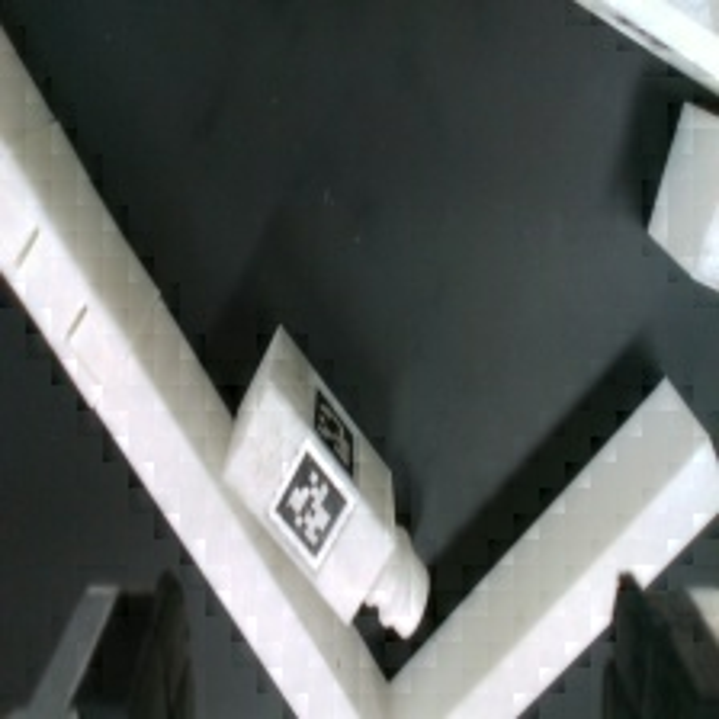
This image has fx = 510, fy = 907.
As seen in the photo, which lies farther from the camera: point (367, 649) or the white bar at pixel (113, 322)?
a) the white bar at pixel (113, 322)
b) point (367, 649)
b)

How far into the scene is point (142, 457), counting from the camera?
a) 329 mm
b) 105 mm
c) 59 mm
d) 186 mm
d)

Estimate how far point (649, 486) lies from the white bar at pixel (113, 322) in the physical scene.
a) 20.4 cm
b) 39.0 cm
a)

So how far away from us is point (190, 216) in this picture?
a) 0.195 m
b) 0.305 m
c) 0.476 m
a)

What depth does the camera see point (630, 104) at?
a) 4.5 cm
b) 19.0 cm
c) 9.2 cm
b)

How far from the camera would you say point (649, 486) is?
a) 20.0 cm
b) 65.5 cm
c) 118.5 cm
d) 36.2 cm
a)

